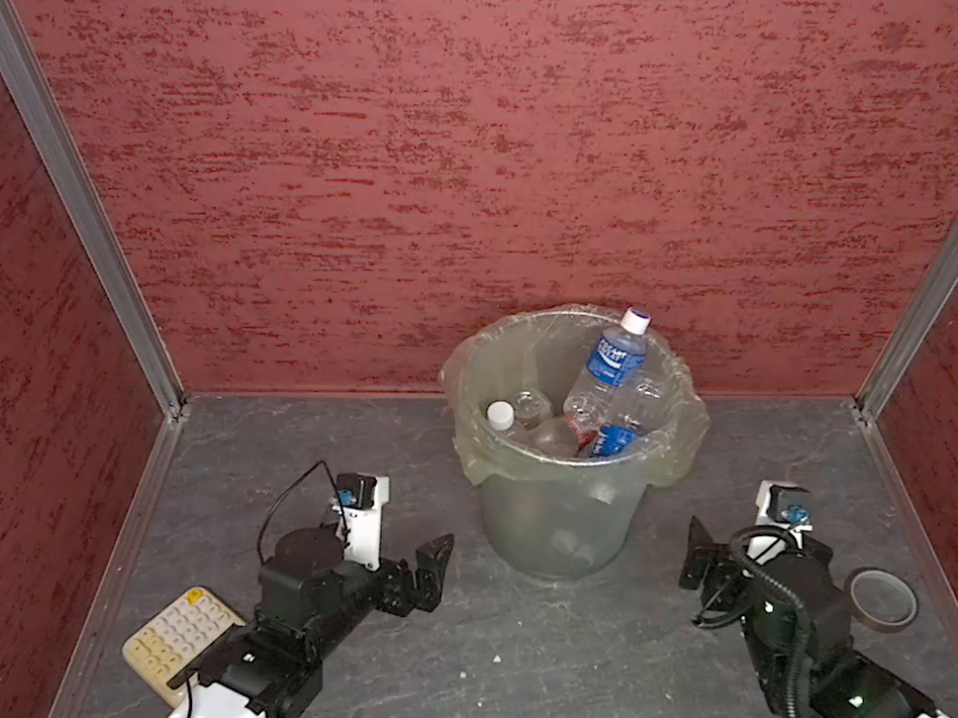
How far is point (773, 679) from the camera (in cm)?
62.0
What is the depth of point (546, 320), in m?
0.942
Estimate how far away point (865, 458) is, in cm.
117.2
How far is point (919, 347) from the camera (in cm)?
114.7
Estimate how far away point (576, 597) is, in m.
1.005
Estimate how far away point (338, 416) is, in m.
1.217
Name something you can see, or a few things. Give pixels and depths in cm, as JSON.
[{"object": "translucent green bin liner", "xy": [565, 389], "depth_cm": 97.2}, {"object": "tape roll", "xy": [881, 599], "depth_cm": 100.3}]
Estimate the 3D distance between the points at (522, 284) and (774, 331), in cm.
41.4
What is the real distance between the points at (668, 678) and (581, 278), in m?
0.574
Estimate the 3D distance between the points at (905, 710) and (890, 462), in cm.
77.5
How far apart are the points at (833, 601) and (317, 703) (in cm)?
62.3
